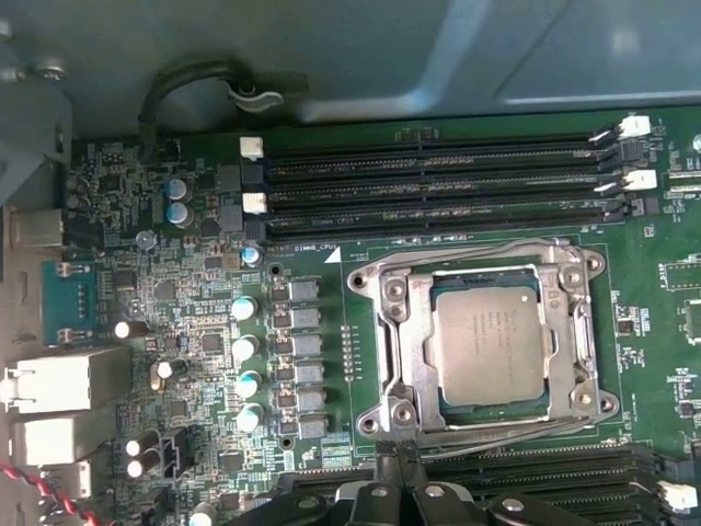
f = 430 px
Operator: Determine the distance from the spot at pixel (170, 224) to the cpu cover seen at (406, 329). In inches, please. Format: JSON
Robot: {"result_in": 3.9}
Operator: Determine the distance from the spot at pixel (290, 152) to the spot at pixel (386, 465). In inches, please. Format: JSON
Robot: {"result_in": 4.6}
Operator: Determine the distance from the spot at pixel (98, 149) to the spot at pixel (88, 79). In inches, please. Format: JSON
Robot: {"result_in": 1.9}
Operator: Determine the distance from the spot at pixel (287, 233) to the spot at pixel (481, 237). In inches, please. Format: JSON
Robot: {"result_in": 3.0}
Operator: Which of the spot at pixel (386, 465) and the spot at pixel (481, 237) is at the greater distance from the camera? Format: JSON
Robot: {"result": "spot at pixel (481, 237)"}
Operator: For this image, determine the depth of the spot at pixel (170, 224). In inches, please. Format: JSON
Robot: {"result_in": 6.6}
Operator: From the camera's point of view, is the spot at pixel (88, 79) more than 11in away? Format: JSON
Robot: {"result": false}
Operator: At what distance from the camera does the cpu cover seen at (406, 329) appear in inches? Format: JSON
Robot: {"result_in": 6.4}
